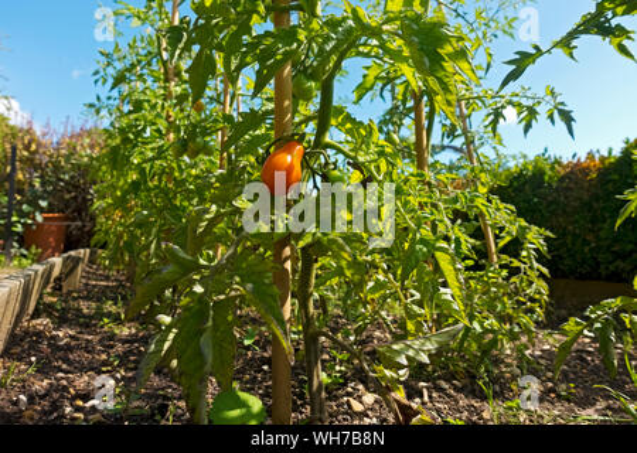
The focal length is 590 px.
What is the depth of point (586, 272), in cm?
366.0
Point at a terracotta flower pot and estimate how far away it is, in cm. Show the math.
Pixel: (47, 235)
Edge pixels: (38, 259), (65, 214)
Size in pixels = sqrt((65 - 38)^2 + (259 - 214)^2) = 52 px
Physical size: about 40.5 cm
Depth = focal length * physical size / size in pixels = 590 * 40.5 / 52 = 459.5 cm
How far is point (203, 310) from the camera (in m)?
0.689
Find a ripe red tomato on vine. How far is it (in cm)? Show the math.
Pixel: (285, 166)
Edge pixels: (271, 193), (299, 142)
Size in pixels = sqrt((299 - 271)^2 + (193 - 142)^2) = 58 px
Physical size: about 8.2 cm
Depth = focal length * physical size / size in pixels = 590 * 8.2 / 58 = 83.4 cm
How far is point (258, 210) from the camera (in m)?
0.859
